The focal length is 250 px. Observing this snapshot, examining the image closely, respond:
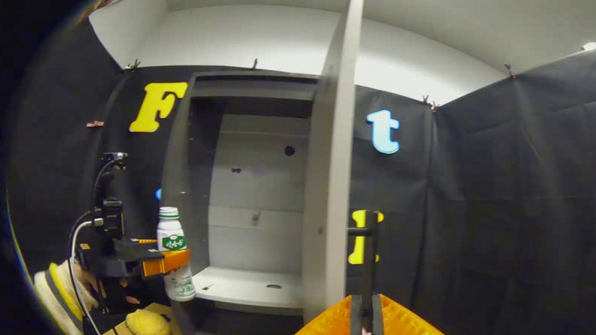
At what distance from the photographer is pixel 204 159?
75.8 centimetres

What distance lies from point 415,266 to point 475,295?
0.393 metres

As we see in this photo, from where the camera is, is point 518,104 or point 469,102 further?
point 469,102

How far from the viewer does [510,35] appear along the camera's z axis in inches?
49.91

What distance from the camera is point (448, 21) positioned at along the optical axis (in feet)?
4.846

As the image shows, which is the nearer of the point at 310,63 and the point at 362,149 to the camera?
the point at 362,149

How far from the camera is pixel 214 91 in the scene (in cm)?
65.5

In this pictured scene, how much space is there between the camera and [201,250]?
26.76 inches

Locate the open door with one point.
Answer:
(330, 158)

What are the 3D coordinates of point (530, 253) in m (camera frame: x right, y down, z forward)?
(0.741, 0.319, 0.456)

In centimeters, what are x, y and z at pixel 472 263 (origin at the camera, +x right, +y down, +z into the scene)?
(68.5, 44.4, 70.3)

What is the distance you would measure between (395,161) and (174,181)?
0.991 m

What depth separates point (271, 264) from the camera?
2.408 feet

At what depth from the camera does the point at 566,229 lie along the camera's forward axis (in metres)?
0.346

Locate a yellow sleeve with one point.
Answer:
(61, 291)

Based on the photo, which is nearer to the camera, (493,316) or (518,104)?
(493,316)

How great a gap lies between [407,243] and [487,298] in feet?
1.700

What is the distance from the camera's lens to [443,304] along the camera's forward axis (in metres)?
0.772

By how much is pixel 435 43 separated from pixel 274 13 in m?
1.433
